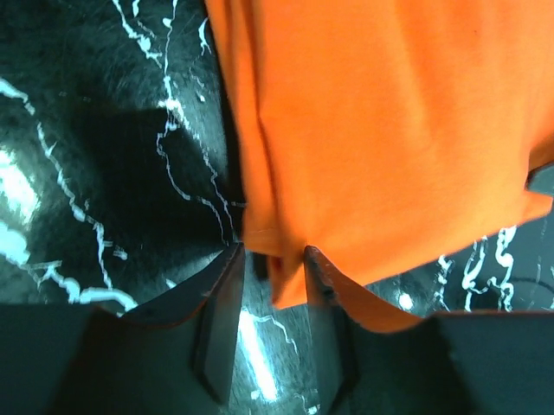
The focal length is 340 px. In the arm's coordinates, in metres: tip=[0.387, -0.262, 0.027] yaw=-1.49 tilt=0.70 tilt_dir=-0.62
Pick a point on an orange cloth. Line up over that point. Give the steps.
Orange cloth: pixel (395, 120)
Where the gripper would land: (268, 249)
Gap right in the image ≈ 0.053 m
Gap up in the image ≈ 0.056 m
Image right, in the arm's axes = (cos(yaw), sin(yaw)) = (cos(-1.49), sin(-1.49)) = (0.081, -0.997)
Image up, in the arm's axes = (-sin(yaw), cos(yaw)) = (0.997, 0.081)
Move = gap right × image right + gap up × image up = 0.053 × (0.081, -0.997) + 0.056 × (0.997, 0.081) = (0.060, -0.048) m
Target = tip + move = (0.387, -0.262) + (0.060, -0.048) = (0.447, -0.310) m
Length of the move = √(0.060² + (-0.048)²) = 0.077 m
Already lined up (within 0.02 m)? 0.077 ≥ 0.02, so no
